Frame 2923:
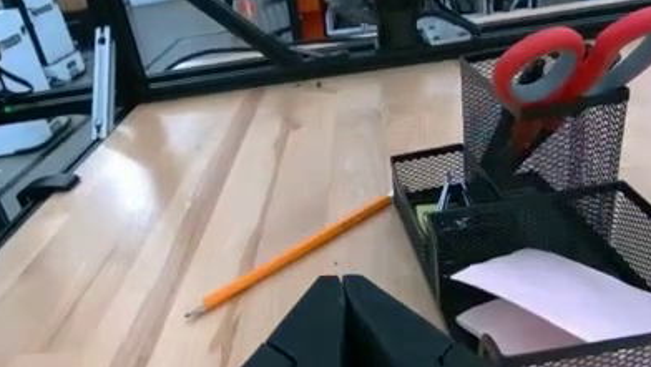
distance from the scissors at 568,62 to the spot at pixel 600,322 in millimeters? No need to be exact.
Roughly 117 mm.
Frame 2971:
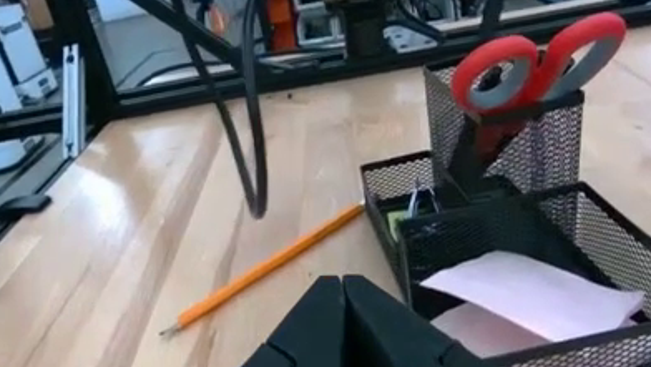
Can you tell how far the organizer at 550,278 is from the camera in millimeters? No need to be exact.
Roughly 268 mm.
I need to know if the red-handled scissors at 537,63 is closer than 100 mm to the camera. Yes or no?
No.
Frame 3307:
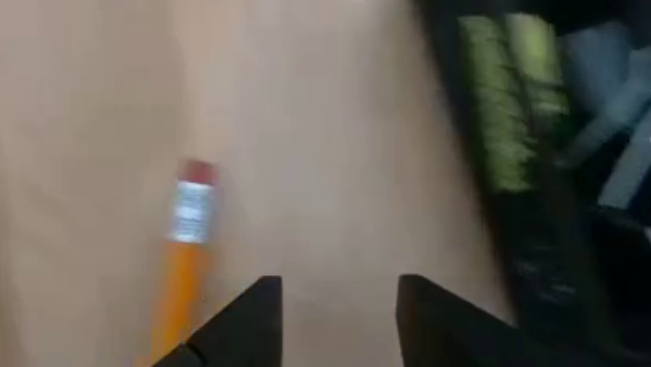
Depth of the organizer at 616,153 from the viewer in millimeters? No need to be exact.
Roughly 133 mm.
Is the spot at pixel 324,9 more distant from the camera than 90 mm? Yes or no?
Yes.
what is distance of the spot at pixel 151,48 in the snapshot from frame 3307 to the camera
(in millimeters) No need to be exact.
Roughly 134 mm.
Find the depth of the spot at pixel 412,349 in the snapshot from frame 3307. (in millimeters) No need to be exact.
Roughly 94 mm.
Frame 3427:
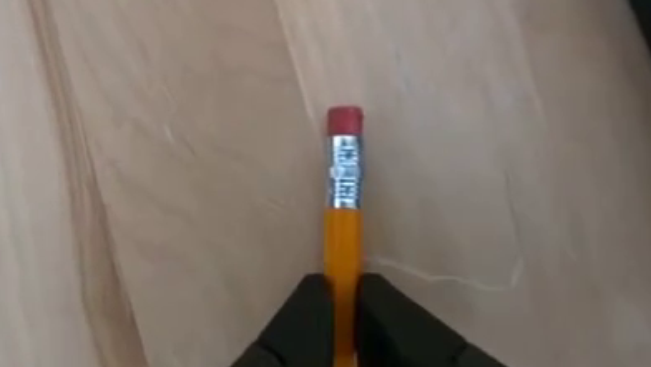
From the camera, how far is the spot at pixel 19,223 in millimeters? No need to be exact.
Roughly 72 mm.
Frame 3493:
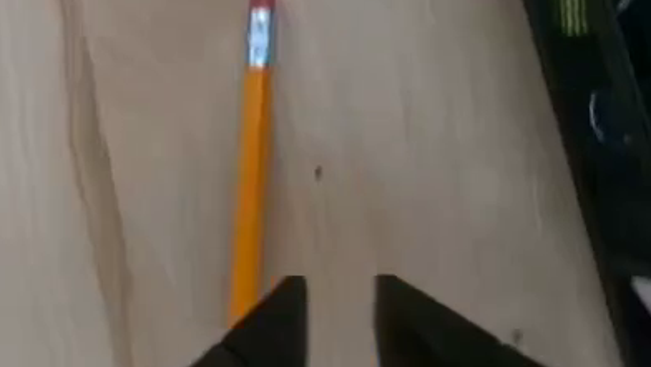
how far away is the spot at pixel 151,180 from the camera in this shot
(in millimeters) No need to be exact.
Roughly 144 mm.
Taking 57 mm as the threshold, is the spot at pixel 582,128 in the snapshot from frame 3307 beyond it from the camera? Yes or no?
Yes.
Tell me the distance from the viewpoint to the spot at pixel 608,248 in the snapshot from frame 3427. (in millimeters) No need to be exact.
Roughly 78 mm.
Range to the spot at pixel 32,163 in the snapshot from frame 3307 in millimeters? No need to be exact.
Roughly 123 mm.
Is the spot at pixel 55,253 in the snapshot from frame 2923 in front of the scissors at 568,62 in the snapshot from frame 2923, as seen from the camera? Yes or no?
No.
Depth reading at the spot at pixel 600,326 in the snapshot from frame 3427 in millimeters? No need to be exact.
Roughly 79 mm.
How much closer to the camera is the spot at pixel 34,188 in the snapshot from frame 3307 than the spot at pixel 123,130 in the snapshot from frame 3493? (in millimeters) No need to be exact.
22 mm.
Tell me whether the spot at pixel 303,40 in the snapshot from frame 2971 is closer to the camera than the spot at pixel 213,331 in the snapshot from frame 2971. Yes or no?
No.
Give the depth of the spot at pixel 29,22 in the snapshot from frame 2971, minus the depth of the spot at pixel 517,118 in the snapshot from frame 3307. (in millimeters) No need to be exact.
3308 mm.
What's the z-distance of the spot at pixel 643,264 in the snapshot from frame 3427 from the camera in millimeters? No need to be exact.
Roughly 79 mm.
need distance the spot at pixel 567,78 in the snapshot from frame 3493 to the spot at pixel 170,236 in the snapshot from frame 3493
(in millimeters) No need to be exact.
Roughly 109 mm.
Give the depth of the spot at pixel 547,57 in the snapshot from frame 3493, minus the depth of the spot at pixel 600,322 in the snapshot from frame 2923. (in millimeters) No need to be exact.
-89 mm.
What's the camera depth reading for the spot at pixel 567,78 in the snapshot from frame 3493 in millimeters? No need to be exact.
Roughly 137 mm.
